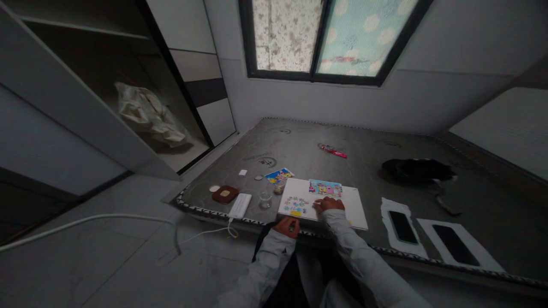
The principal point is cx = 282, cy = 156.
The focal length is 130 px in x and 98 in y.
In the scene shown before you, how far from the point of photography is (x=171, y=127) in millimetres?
1158

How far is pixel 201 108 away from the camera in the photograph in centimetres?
122.1

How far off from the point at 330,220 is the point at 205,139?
1600 mm

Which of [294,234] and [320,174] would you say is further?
[320,174]

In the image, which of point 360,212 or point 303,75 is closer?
point 360,212

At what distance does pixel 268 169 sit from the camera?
34.87 inches

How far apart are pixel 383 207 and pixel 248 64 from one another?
6.257 ft

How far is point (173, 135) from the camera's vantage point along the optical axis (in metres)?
1.238

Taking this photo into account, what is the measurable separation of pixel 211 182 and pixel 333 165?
2.714ft

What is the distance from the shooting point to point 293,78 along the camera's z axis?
4.476 ft

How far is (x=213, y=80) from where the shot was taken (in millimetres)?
1234

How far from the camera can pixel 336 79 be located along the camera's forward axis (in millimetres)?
1307

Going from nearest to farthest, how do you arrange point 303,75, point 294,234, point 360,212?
1. point 294,234
2. point 360,212
3. point 303,75

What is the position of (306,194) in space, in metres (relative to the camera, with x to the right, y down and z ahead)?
(0.109, 0.228, 0.604)

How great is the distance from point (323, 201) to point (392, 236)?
16.68 inches

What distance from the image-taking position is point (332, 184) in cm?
65.6

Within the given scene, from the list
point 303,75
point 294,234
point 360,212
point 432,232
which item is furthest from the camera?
point 303,75

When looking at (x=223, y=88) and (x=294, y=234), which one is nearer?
(x=294, y=234)

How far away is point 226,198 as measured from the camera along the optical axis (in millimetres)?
678

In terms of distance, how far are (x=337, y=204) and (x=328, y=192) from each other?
14.3 cm

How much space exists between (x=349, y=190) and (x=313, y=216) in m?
0.248

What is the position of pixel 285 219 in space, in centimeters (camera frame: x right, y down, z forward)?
(1.0, 29.6, 47.1)

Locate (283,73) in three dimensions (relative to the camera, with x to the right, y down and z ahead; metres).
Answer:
(0.006, -1.130, 1.367)
